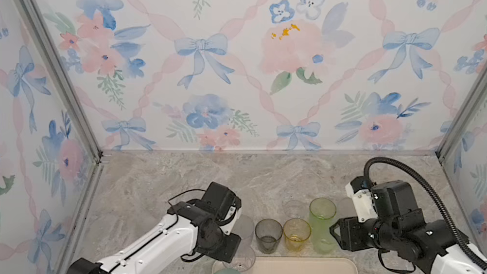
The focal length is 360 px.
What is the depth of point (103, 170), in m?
1.222
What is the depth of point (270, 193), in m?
1.142
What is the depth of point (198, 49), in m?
1.004
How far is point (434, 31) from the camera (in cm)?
96.9
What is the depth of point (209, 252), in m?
0.775
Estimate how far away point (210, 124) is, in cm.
120.1
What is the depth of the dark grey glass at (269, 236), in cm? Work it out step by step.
Endpoints: (269, 218), (269, 254)
Actual size: about 9.7 cm
Apparent size = 254 - 218 = 36 px
Depth = focal length * actual size / apparent size = 360 * 9.7 / 36 = 97.0 cm
